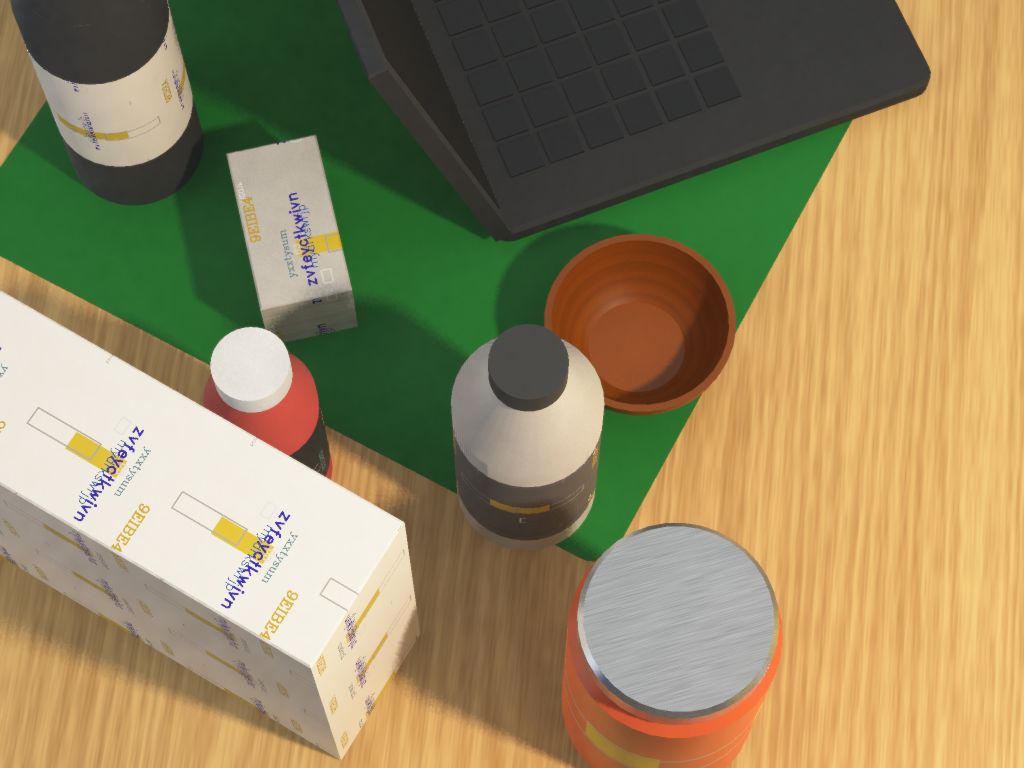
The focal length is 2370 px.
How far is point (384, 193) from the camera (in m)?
1.059
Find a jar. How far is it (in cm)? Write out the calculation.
Location: (669, 650)
Endpoints: (566, 645), (781, 645)
Size in the image = 781 - 566 = 215 px
Actual size ≈ 7.9 cm
Depth = focal length × actual size / size in the image = 2370 × 7.9 / 215 = 87.1 cm
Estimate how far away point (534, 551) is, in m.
1.001
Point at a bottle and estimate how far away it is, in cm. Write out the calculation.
Location: (526, 438)
Endpoints: (453, 437), (600, 437)
Size in the image = 600 - 453 = 147 px
Actual size ≈ 5.7 cm
Depth = focal length × actual size / size in the image = 2370 × 5.7 / 147 = 91.9 cm
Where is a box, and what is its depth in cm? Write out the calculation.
Location: (292, 239)
Endpoints: (272, 144), (313, 335)
Size in the image = √((313 - 272)² + (335 - 144)²) = 195 px
Actual size ≈ 8.4 cm
Depth = focal length × actual size / size in the image = 2370 × 8.4 / 195 = 102.1 cm
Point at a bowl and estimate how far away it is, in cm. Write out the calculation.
Location: (645, 320)
Endpoints: (592, 246), (700, 393)
Size in the image = √((700 - 592)² + (393 - 246)²) = 182 px
Actual size ≈ 8.1 cm
Depth = focal length × actual size / size in the image = 2370 × 8.1 / 182 = 105.5 cm
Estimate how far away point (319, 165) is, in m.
1.018
